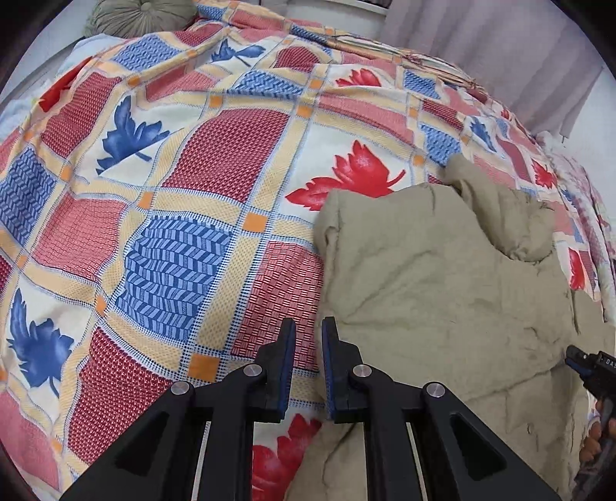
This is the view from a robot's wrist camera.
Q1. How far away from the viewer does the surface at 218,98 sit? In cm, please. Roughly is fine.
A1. 24 cm.

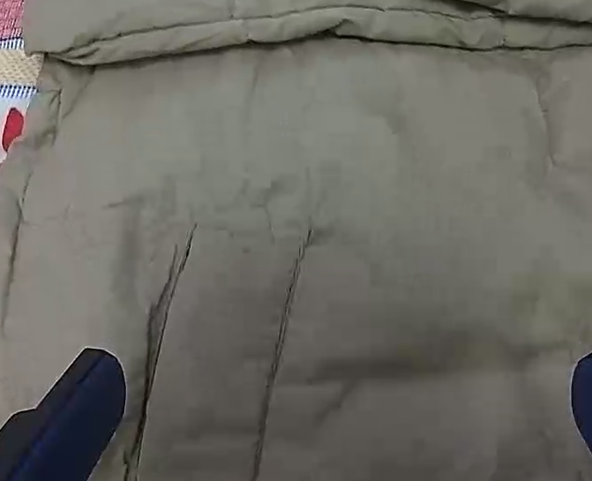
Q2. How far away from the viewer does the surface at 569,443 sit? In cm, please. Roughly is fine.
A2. 14 cm.

